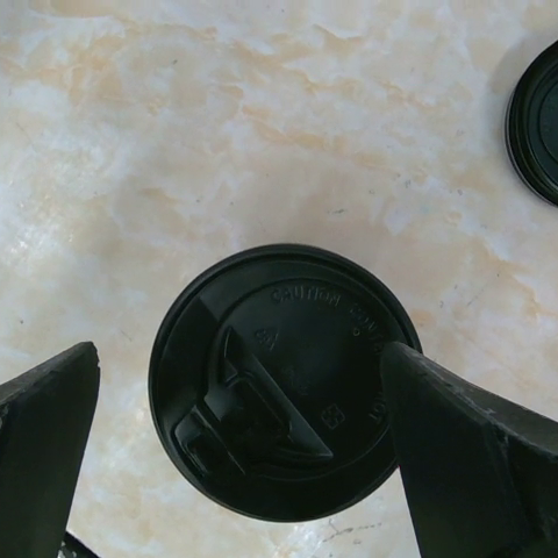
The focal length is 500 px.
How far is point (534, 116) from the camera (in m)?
0.25
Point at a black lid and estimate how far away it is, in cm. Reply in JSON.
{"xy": [267, 401], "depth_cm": 14.6}
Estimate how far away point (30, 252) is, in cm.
27.9
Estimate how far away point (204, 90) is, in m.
0.28
